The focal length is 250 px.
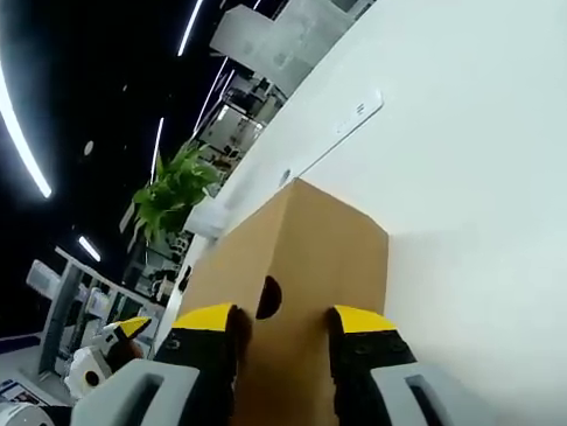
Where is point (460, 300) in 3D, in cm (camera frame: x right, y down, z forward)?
(10.0, 5.1, 10.6)

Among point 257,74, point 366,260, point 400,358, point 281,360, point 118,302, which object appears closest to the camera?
point 400,358

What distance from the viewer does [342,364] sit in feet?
0.23

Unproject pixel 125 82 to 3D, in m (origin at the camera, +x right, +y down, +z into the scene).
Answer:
(-2.208, -1.799, 2.534)

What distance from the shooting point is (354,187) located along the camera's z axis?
10.18 inches

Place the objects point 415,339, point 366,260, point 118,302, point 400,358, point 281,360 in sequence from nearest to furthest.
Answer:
point 400,358
point 281,360
point 415,339
point 366,260
point 118,302

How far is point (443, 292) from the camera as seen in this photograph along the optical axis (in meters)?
0.12

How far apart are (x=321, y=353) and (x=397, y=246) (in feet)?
0.33

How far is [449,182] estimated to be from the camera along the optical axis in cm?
14.6

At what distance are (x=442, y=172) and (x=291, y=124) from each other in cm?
57.0

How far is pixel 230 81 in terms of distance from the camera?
15.653 ft

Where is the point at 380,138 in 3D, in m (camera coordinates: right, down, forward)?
(0.110, -0.082, 0.250)

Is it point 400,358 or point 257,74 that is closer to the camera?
point 400,358

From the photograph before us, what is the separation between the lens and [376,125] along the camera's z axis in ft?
0.88

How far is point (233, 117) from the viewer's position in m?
4.87

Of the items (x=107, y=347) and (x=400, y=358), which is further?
(x=107, y=347)

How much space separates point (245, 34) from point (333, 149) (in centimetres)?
542.9

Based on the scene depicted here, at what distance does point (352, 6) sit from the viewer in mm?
1738

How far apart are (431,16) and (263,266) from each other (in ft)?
1.33

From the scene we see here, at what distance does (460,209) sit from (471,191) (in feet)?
0.05

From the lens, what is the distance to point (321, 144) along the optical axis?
398mm

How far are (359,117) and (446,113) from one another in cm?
15.8
